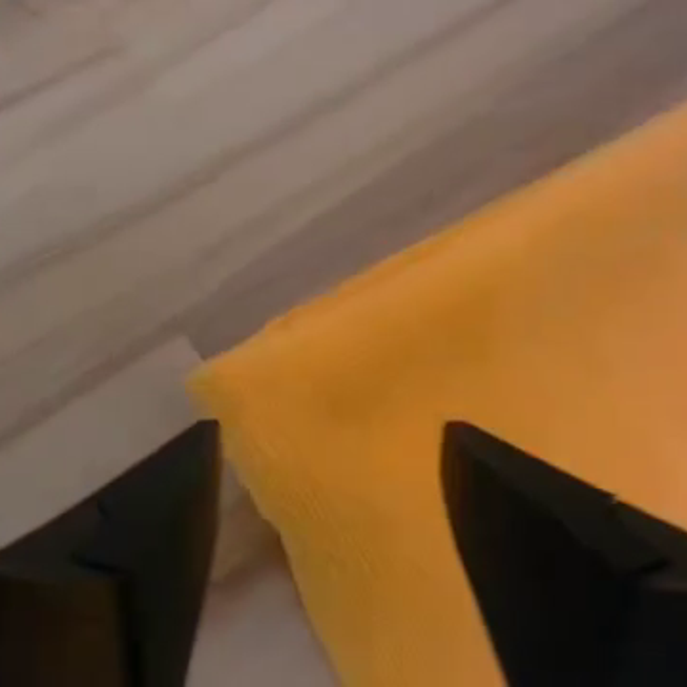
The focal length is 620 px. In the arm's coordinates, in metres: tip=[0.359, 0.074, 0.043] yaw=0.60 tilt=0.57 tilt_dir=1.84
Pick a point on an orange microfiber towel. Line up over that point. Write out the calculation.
Orange microfiber towel: pixel (638, 317)
Where the gripper would land: (296, 459)
Error right in the image: about 0.094 m
Error up in the image: about 0.039 m
Image right, in the arm's axes = (cos(yaw), sin(yaw)) = (cos(0.60), sin(0.60)) = (0.825, 0.565)
Image up, in the arm's axes = (-sin(yaw), cos(yaw)) = (-0.565, 0.825)
Move = error right * image right + error up * image up = 0.094 * (0.825, 0.565) + 0.039 * (-0.565, 0.825) = (0.056, 0.085) m
Target = tip + move = (0.359, 0.074) + (0.056, 0.085) = (0.415, 0.159) m
Length of the move = sqrt(0.056^2 + 0.085^2) = 0.102 m
Already lined up (within 0.02 m)? 0.102 >= 0.02, so no
